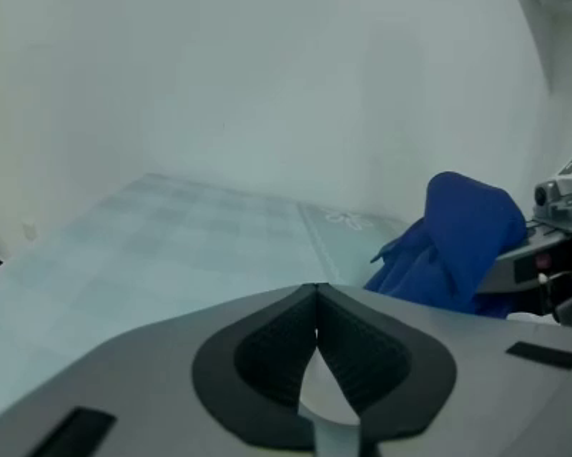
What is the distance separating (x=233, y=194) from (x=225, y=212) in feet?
0.340

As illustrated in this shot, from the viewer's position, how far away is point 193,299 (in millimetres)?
250

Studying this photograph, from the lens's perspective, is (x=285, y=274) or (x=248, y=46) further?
(x=248, y=46)

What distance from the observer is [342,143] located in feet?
1.778

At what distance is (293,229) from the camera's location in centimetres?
45.8

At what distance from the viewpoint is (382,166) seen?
0.581 meters

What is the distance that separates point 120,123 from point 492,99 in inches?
48.71

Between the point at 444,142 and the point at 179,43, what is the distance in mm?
843

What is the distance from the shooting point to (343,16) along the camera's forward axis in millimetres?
374

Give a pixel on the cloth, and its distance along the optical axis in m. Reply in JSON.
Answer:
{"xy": [456, 239], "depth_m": 0.133}

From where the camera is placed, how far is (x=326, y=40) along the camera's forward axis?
408 millimetres

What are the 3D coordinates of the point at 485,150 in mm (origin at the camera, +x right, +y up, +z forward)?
(761, 261, 582)

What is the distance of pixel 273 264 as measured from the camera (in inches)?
13.43

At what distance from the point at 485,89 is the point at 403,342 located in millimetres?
941

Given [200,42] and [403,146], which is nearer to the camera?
[200,42]

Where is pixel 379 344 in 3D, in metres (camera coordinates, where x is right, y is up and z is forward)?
(0.030, -0.041, 0.068)

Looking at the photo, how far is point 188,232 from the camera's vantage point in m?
0.360
